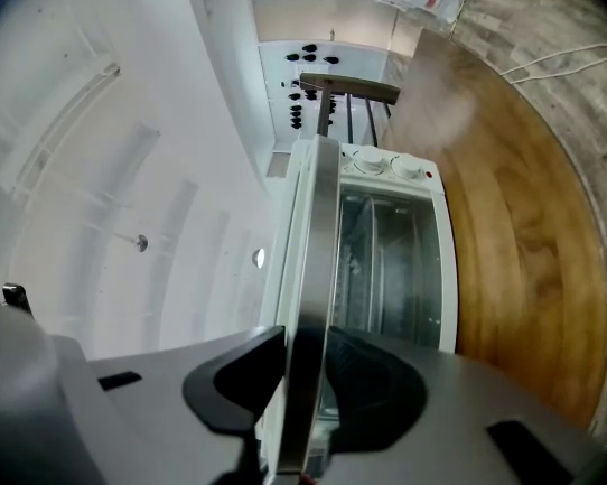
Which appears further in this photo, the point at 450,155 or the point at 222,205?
the point at 222,205

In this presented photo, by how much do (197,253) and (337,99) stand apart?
15.138ft

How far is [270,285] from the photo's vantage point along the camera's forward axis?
18.3cm

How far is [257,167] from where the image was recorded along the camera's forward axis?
2.851 meters

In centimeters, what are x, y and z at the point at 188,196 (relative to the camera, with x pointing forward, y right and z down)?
(307.3, -238.2, -95.7)

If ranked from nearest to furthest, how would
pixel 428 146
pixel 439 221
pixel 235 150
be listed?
pixel 439 221 → pixel 428 146 → pixel 235 150

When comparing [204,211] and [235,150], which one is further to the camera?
[204,211]

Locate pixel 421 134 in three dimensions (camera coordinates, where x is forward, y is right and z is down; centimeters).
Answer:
(30.8, 27.5, -25.2)

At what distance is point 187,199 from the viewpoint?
3.067 m

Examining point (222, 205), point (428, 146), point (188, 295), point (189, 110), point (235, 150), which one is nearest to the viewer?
point (428, 146)

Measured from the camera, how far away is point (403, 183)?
0.724ft

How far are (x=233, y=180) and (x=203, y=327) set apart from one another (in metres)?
3.681

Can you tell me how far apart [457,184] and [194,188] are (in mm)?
4089

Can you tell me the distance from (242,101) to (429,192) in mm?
4159

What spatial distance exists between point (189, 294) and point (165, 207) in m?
1.960

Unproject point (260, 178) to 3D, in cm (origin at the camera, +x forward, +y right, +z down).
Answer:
(310.0, -83.1, -123.1)

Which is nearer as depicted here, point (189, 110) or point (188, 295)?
point (189, 110)

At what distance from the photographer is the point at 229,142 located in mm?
2164

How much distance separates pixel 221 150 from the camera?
231.8cm

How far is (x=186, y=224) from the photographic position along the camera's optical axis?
312.5cm

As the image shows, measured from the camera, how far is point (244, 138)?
2.216 metres

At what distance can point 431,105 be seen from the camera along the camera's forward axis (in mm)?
252

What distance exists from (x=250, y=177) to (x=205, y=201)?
148.1 cm
